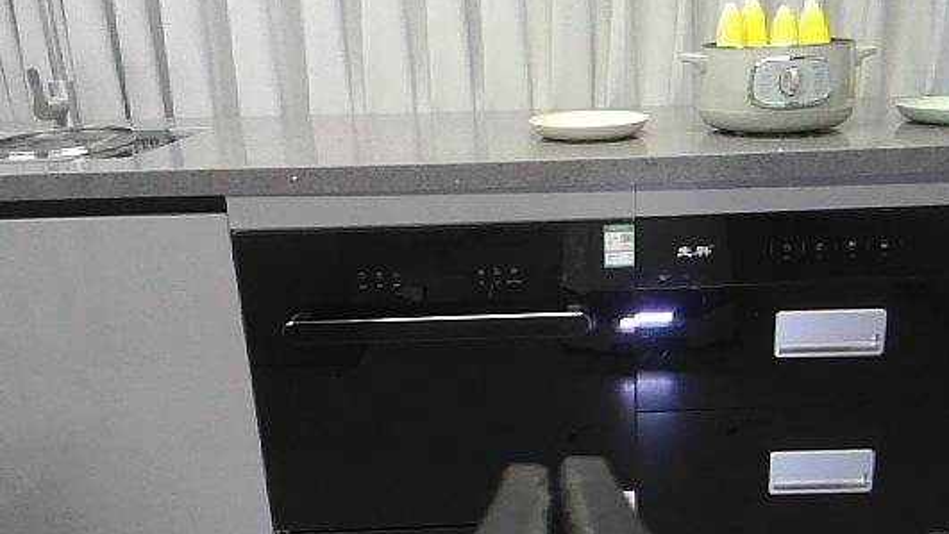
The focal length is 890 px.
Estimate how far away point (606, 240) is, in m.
1.29
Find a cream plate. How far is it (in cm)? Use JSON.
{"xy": [581, 129], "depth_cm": 136.3}
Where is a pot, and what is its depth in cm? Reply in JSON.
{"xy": [756, 90], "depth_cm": 132.5}
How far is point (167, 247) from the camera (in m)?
1.28
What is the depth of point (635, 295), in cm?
132.2
